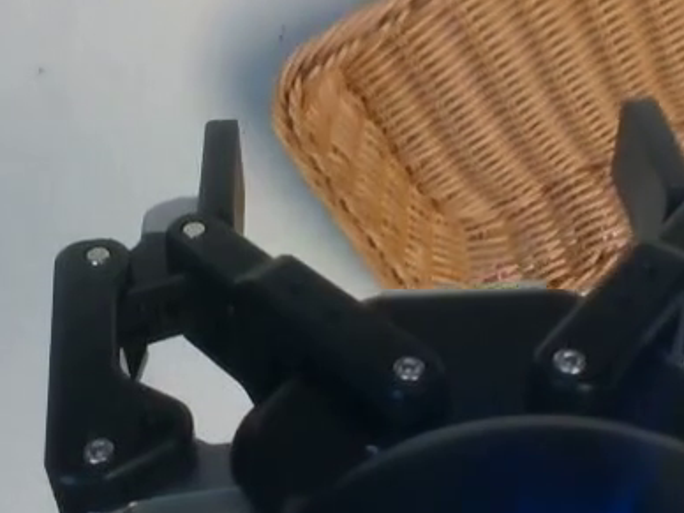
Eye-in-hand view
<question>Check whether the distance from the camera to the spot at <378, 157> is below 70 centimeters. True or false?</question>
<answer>true</answer>
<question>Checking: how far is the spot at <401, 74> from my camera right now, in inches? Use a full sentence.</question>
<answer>Looking through the camera, the spot at <401, 74> is about 20.0 inches away.</answer>
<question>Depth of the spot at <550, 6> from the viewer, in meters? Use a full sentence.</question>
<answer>In camera coordinates, the spot at <550, 6> has a depth of 0.496 meters.</answer>
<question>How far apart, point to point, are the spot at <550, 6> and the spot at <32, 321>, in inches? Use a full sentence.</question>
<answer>In the real scene, the spot at <550, 6> and the spot at <32, 321> are separated by 12.7 inches, point to point.</answer>
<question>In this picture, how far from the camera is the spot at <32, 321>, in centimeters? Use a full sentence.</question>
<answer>Along the camera's viewing axis, the spot at <32, 321> is 59.4 centimeters out.</answer>
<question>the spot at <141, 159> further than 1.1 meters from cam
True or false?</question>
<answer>false</answer>
